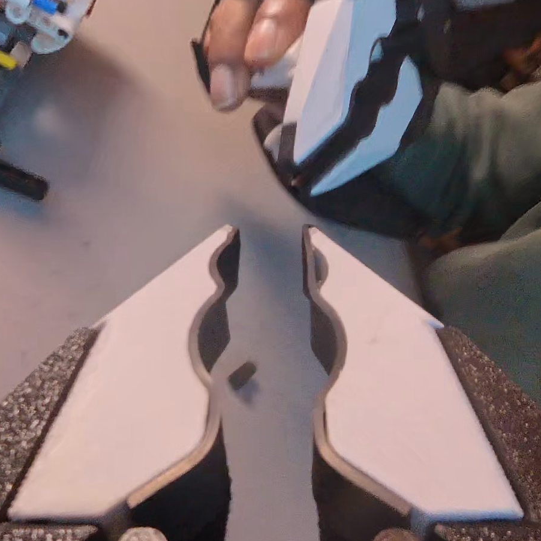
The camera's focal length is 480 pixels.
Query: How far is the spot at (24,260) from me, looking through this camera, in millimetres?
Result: 203 millimeters
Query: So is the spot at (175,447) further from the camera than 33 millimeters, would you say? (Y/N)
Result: Y
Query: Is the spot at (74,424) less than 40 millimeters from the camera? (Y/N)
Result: N
